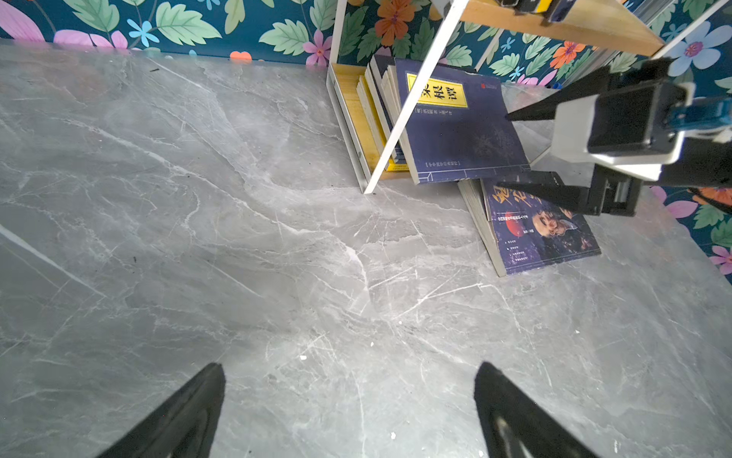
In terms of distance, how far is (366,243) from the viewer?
1.021ft

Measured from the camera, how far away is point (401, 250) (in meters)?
0.320

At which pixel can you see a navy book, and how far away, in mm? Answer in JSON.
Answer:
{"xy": [459, 131], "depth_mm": 315}

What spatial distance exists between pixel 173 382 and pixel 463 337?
285mm

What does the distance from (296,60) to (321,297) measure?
15.51 inches

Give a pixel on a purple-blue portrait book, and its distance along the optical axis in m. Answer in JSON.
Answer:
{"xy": [542, 230], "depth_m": 0.387}

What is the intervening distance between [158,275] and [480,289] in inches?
14.06

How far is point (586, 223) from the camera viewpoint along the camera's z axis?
422mm

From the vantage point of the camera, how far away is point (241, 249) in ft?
0.879

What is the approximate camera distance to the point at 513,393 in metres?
0.074

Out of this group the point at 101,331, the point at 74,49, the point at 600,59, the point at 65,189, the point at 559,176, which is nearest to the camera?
the point at 101,331

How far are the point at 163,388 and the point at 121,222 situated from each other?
0.499ft

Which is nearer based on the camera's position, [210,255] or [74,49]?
[210,255]

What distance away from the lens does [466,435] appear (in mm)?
248

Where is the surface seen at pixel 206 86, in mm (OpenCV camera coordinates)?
(-199, -188, 353)

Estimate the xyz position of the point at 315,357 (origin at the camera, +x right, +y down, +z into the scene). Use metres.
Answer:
(-0.034, 0.112, 0.243)

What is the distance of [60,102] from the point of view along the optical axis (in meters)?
0.286

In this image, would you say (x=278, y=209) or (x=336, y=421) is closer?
(x=336, y=421)

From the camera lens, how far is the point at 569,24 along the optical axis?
210mm
